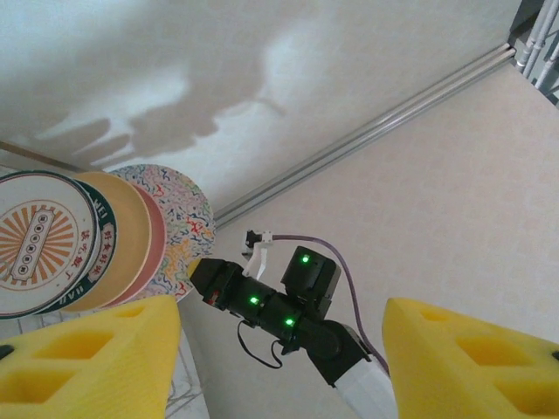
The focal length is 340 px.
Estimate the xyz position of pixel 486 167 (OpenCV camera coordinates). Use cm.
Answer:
(44.2, -8.6, 71.8)

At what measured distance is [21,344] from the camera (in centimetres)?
6.6

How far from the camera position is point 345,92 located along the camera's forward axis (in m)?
0.67

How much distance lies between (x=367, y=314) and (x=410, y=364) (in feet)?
2.24

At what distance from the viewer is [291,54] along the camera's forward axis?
53.7 centimetres

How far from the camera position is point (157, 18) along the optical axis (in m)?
0.41

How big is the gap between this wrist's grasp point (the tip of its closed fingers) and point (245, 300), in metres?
0.39

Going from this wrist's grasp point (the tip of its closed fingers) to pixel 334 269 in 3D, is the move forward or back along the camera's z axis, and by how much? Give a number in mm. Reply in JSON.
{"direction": "forward", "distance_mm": 359}

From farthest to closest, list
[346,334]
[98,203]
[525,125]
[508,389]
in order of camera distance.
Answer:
[525,125], [98,203], [346,334], [508,389]

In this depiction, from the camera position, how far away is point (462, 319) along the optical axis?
7.6 centimetres

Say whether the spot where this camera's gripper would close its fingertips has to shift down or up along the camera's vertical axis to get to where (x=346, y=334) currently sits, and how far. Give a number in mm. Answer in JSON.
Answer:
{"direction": "down", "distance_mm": 121}

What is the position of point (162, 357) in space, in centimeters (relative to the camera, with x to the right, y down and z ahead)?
(-2.9, 3.7, 8.4)

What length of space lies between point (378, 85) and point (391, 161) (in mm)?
180

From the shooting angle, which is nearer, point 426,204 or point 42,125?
point 42,125

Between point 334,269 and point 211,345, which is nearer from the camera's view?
point 334,269

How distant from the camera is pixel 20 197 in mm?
426

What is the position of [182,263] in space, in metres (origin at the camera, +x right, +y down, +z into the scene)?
(-0.158, 0.091, 0.565)

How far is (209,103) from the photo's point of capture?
1.843 ft

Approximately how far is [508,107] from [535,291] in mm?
391

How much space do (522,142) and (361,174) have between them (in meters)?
0.34

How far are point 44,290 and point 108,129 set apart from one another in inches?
10.19

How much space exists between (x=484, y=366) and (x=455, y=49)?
0.80 metres

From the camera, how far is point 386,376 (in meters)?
0.39

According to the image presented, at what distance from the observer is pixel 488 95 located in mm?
763

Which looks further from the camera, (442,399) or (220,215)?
(220,215)

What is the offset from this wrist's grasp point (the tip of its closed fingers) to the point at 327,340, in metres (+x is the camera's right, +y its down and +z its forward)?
(0.058, 0.127, 0.308)

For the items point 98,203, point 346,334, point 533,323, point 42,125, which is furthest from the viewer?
point 533,323
